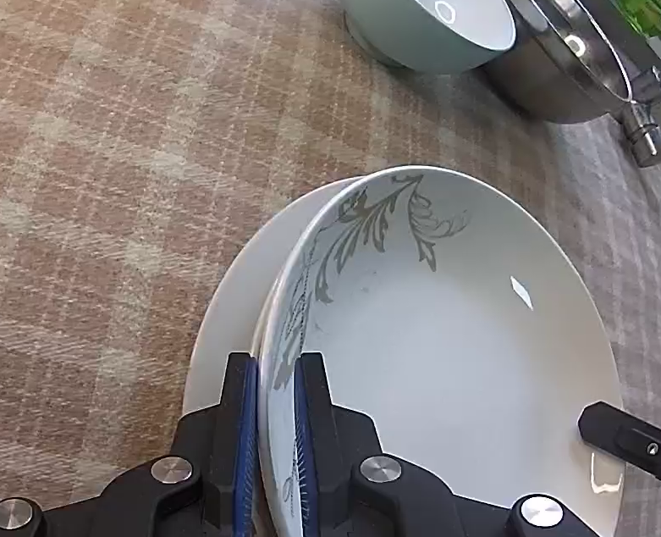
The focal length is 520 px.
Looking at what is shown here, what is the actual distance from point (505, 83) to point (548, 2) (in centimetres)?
11.1

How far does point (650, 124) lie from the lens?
0.449 metres

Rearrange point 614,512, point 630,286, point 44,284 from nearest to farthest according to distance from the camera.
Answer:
point 44,284, point 614,512, point 630,286

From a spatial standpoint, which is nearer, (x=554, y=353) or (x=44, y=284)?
(x=44, y=284)

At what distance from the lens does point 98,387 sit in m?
0.152

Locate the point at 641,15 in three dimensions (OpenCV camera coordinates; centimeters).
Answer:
(42.1, -31.9, 53.7)

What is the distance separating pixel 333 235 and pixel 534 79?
0.219m

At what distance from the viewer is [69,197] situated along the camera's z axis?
16.4 cm

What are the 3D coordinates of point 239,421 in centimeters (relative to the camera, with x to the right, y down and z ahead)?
(-1.6, 2.8, 9.2)

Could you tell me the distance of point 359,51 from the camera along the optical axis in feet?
0.887

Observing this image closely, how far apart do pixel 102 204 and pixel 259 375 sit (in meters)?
0.097

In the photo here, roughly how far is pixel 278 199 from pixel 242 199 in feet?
0.053

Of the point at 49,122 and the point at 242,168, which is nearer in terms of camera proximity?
the point at 49,122

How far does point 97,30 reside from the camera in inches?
7.31

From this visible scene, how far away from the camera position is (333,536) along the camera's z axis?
0.071m

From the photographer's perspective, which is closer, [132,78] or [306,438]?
[306,438]

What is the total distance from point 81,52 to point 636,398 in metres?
0.416

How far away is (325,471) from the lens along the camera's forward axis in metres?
0.081

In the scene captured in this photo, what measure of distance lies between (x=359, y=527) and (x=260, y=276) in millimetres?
78

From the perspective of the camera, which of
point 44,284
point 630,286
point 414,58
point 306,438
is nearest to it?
point 306,438

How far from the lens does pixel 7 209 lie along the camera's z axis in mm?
150

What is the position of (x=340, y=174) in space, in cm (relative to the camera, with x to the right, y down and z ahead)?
(0.5, -4.3, 23.6)

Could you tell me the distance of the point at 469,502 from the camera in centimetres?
7.8
